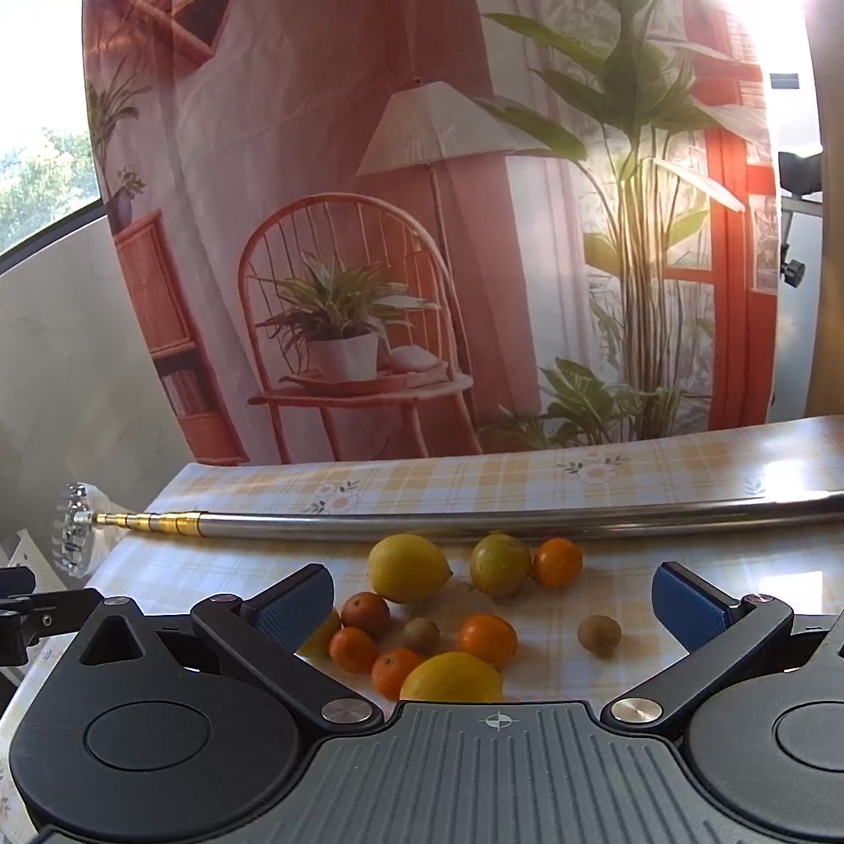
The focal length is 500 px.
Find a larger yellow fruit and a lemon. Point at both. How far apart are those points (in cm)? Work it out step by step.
Larger yellow fruit: at (499, 569), depth ~ 35.8 cm
Lemon: at (407, 566), depth ~ 36.1 cm
Gap across the image ~ 6.8 cm
Depth gap = 36.1 - 35.8 = 0.3 cm
Total distance = sqrt(gap across the image**2 + depth gap**2) = sqrt(6.8**2 + 0.3**2) = 6.8 cm
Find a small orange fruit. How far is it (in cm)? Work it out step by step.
Location: (488, 637)
Edges: (461, 625), (516, 650)
Span in pixels = sqrt((516 - 461)**2 + (650 - 625)**2) = 60 px
Actual span ~ 4.1 cm
Distance from the camera = focal length * actual span / span in pixels = 500 * 4.1 / 60 = 34.2 cm
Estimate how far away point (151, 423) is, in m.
1.183
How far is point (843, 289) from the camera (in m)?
0.458
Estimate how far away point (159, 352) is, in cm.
91.5
